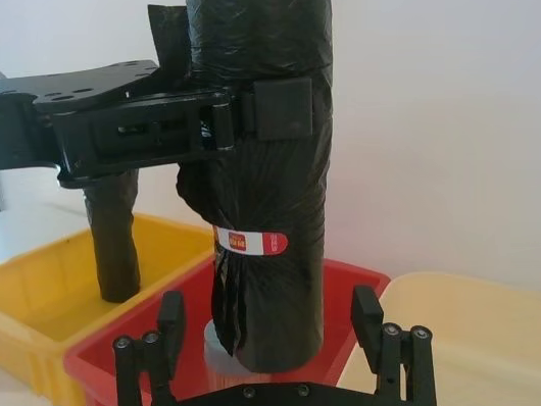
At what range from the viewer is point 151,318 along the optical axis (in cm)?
34.8

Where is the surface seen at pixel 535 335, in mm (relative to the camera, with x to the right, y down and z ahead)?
(234, 117, 361)

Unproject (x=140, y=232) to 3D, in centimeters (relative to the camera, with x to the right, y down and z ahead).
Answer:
(-17.2, 3.9, 52.2)

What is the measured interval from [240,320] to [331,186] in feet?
1.099

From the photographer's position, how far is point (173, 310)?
154mm

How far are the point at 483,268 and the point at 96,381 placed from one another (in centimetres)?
38.2

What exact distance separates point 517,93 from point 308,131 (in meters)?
0.314

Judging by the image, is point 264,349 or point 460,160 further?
point 460,160

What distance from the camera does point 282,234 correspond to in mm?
155

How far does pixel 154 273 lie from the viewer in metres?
0.512

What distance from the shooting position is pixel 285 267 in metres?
0.162

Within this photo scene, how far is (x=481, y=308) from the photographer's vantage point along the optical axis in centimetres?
37.9

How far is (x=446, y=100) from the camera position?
1.297 ft

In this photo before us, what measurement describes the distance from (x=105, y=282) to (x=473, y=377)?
381mm

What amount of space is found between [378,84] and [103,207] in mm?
310

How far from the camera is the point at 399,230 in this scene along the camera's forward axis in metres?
0.464

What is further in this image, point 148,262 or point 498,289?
point 148,262

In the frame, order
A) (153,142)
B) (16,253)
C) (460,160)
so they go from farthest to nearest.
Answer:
1. (16,253)
2. (460,160)
3. (153,142)

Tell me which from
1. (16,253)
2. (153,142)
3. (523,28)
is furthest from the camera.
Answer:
(16,253)

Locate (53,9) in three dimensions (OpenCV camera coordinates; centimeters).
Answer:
(-33.4, -29.9, 60.2)

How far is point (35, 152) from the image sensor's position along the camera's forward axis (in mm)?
126

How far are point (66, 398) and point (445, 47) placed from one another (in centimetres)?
44.7

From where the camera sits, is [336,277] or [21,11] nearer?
[336,277]
